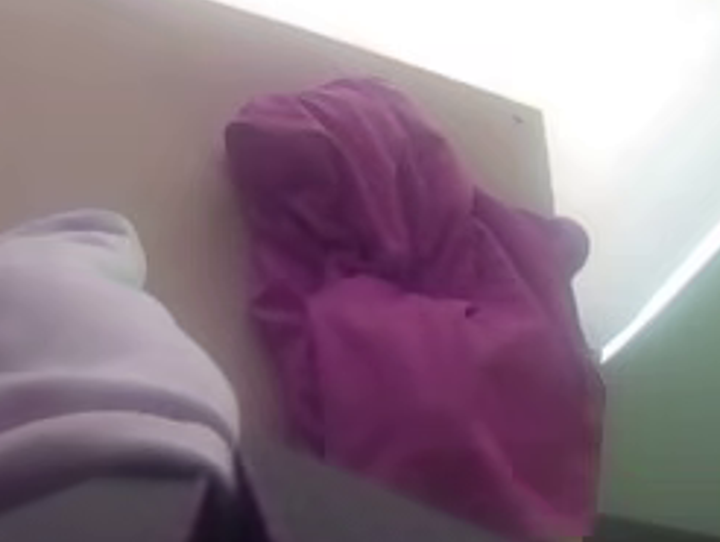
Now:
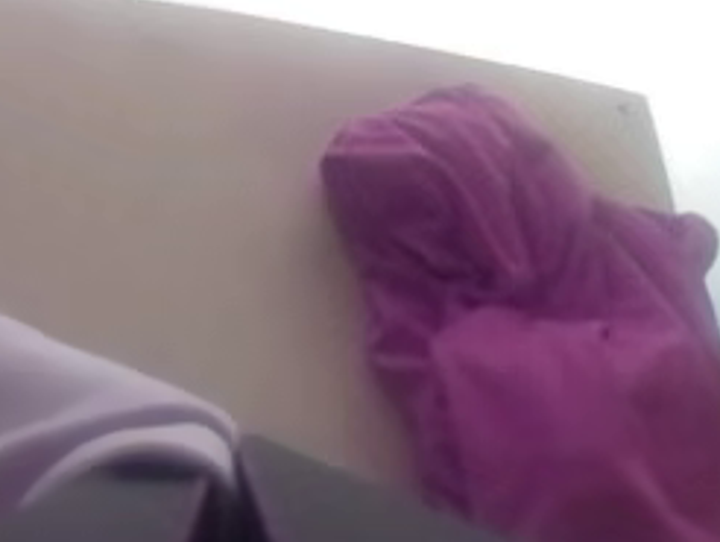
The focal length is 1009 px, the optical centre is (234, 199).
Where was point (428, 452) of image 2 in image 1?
[295, 400]
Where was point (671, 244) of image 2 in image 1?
[544, 243]
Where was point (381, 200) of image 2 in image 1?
[278, 170]
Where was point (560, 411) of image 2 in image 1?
[418, 372]
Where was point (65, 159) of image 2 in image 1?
out of view
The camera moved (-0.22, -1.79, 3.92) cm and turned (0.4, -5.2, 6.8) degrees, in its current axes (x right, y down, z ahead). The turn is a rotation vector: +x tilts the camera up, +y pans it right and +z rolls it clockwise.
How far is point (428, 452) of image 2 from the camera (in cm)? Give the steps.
Match in image 1: (295, 400)
Lens distortion: too large to triangulate
Estimated depth: about 40.7 cm
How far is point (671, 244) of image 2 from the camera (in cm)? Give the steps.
Match in image 1: (544, 243)
Lens distortion: too large to triangulate
Estimated depth: about 46.0 cm
